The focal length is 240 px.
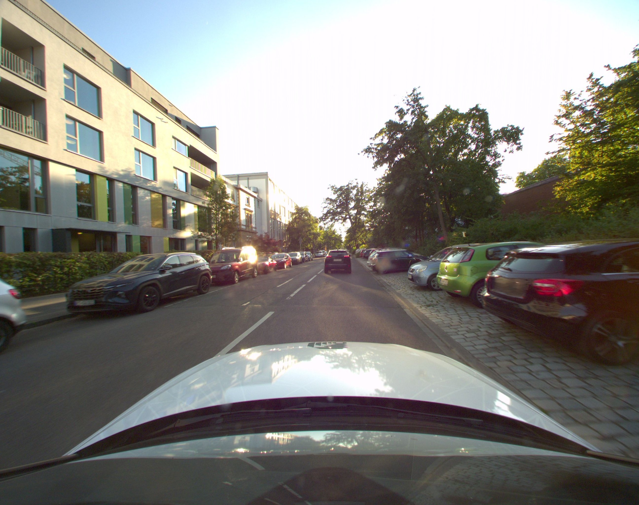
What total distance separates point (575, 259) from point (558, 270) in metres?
0.34

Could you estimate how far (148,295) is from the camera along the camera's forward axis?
261 inches

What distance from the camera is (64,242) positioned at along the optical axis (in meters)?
13.0

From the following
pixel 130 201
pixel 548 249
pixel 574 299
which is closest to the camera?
pixel 574 299

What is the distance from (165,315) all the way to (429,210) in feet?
70.8

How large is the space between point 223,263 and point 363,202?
5112 cm

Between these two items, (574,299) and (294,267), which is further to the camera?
(294,267)

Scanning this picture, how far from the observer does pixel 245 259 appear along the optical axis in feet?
44.6

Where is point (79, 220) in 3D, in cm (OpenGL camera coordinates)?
(-1468, 179, -1435)

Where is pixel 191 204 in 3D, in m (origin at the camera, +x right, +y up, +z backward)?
(-13.89, 4.84, -25.03)

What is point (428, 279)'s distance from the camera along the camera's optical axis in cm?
808

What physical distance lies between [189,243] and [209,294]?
706 inches

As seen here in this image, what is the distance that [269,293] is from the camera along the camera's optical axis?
860 centimetres

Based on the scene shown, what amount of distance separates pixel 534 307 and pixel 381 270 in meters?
11.6

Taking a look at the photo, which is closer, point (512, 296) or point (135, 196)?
point (512, 296)

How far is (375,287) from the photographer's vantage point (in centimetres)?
951

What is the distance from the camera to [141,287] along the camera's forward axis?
6.37 m

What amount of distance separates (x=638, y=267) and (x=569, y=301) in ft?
3.49

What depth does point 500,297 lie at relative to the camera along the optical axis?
3.78 meters

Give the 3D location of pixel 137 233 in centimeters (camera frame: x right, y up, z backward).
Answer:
(-1429, 134, -1836)

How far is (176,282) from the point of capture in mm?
7752

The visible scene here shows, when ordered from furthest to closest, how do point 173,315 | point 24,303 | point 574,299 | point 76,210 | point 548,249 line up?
1. point 76,210
2. point 173,315
3. point 24,303
4. point 548,249
5. point 574,299

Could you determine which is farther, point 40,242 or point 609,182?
point 609,182
